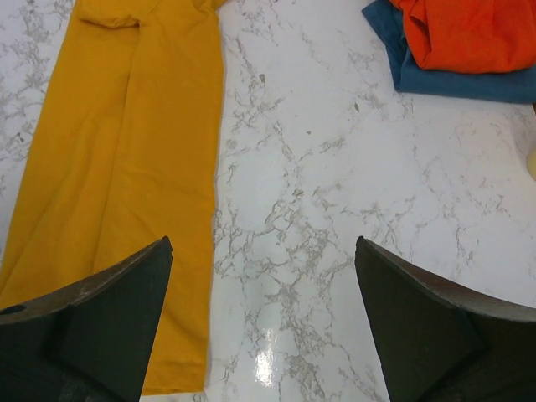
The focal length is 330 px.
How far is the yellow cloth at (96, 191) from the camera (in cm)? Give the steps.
Physical size ≈ 19.2 cm
Edge pixels: (21, 187), (213, 198)
Size in pixels = √((213 - 21)² + (198 - 187)²) = 192 px
Distance = focal length × physical size / size in pixels = 330 × 19.2 / 192 = 33.0 cm
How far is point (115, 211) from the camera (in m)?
0.327
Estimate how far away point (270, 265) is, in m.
0.341
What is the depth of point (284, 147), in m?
0.391
